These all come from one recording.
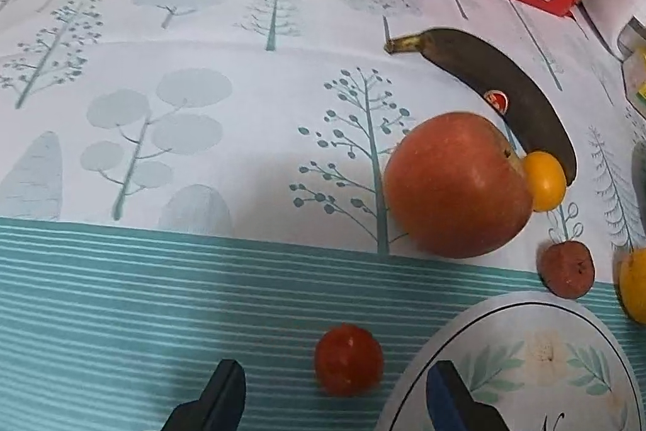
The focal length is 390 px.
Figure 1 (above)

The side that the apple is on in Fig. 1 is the right.
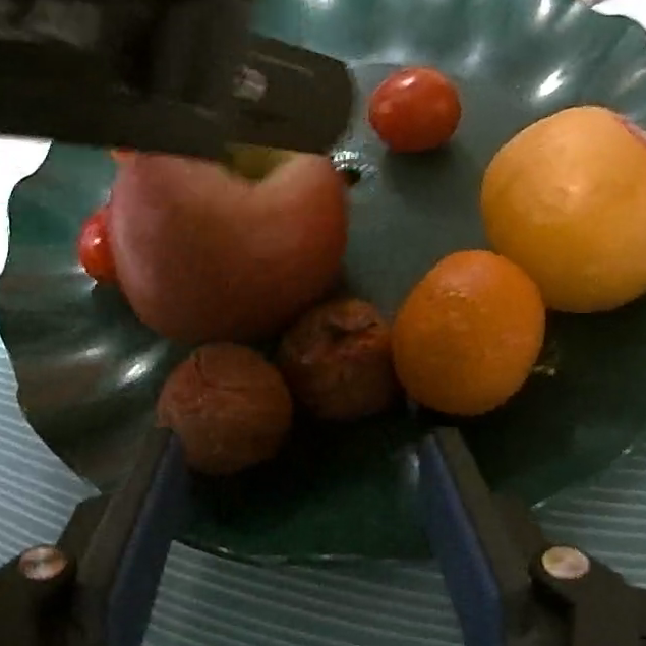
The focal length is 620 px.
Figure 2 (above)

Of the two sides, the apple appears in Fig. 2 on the left.
